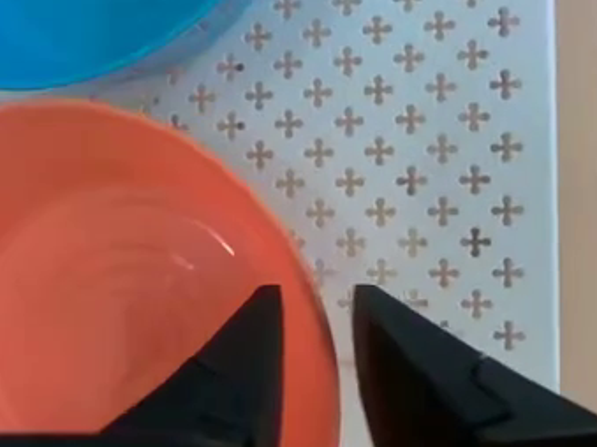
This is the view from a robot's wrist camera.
Query: Could you tell me how far apart pixel (219,104) and pixel (594,345) really are?
Result: 22.0 cm.
Query: Could you tell me how far apart pixel (57,183) and pixel (210,308) really are?
Result: 4.8 cm.
Query: Could you tell me how far apart pixel (159,157) and pixel (573,161) really are?
Result: 22.1 cm.
Query: Answer this for the image: pixel (573,161) closer to the camera than pixel (57,183)?
Result: Nope.
